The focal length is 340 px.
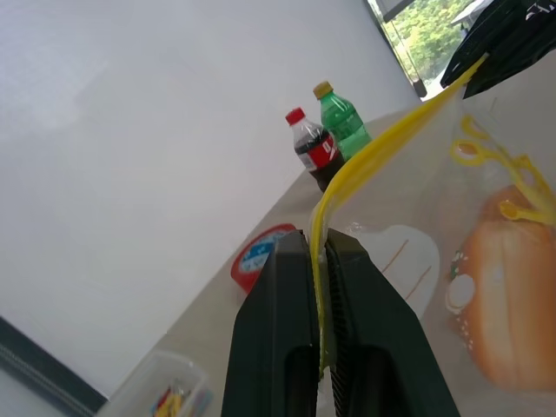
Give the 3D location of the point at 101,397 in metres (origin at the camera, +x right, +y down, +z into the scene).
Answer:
(-0.340, 0.359, 0.646)

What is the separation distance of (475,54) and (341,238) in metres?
0.16

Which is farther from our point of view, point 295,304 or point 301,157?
point 301,157

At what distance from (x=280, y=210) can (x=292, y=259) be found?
0.59m

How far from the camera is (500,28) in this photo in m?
0.17

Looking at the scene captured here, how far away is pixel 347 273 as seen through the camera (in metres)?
0.07

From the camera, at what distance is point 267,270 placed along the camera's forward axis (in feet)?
0.25

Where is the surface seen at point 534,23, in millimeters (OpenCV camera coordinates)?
(126, -93, 165)

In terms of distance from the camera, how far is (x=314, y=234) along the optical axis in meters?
0.09

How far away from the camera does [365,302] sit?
0.07 meters

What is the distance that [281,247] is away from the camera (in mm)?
79

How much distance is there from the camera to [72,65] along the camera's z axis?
65.5 centimetres

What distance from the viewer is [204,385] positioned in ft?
1.13

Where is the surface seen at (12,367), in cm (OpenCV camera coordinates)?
(-45.3, 26.7, 57.3)

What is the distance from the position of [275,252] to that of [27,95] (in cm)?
73.8

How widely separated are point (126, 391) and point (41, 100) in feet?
1.79

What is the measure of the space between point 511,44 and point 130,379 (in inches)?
18.08

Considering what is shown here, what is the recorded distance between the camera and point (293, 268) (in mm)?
72

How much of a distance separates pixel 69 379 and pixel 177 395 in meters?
0.40

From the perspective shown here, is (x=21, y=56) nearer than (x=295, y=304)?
No

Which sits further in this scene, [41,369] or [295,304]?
[41,369]
